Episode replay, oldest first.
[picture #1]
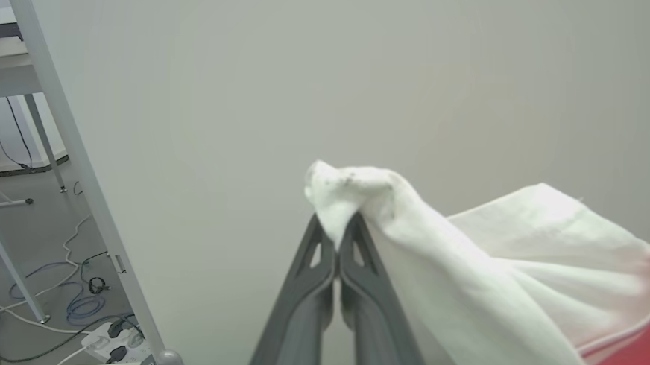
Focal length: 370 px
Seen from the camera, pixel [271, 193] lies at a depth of fifty centimetres.
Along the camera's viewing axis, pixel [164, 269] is fifty-six centimetres out.
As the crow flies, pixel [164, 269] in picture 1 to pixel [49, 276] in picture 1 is one hundred eighteen centimetres.
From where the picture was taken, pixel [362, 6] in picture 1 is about forty-two centimetres away.
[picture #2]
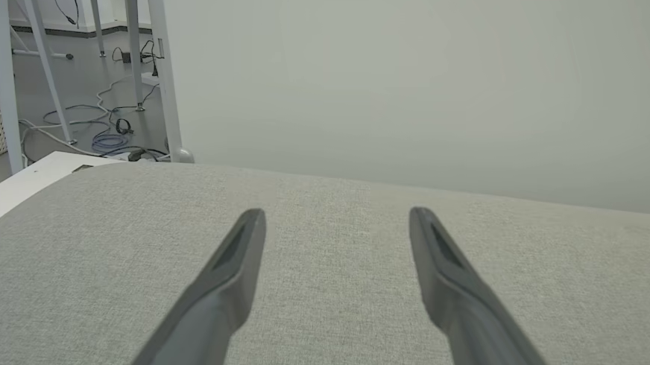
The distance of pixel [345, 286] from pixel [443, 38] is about forty-five centimetres.
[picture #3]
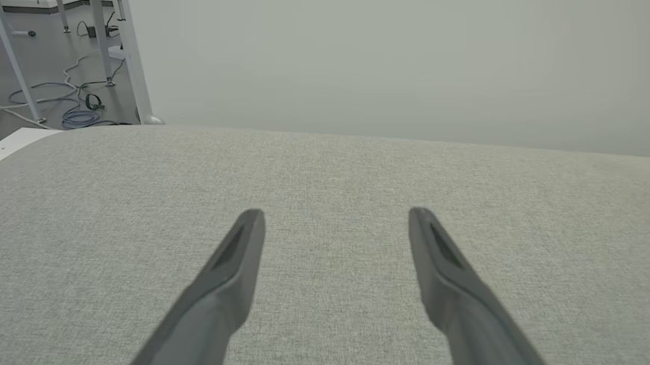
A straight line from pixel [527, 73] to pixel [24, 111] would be one hundred fifty-seven centimetres long.
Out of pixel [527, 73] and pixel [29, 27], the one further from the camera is pixel [29, 27].
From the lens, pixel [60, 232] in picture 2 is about thirty-three centimetres away.
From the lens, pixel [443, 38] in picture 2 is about fifty-seven centimetres away.
